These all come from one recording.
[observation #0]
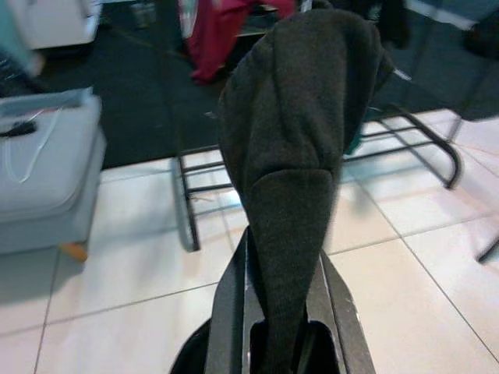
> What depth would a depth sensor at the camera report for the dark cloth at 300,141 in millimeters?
94 mm
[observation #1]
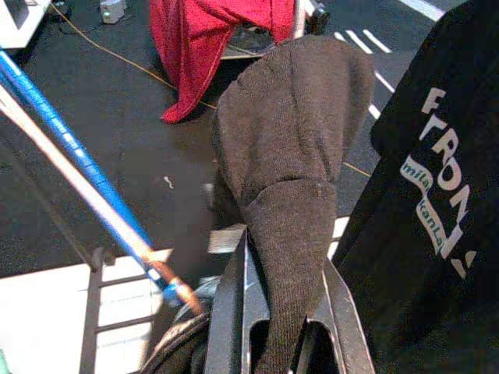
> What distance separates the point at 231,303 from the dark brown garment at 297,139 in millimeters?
60 mm
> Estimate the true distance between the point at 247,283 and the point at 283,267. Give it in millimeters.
9 mm
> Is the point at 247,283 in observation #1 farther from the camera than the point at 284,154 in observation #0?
no
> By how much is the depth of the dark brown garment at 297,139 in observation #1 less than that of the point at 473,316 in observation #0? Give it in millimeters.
680 mm
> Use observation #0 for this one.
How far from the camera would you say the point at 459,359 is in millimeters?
715 mm
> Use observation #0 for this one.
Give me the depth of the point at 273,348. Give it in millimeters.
69 mm
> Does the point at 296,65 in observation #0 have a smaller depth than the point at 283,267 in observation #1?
no
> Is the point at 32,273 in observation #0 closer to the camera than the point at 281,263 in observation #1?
no
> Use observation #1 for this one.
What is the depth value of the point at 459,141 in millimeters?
354 mm
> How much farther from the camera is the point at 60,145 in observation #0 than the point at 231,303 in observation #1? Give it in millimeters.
737 mm
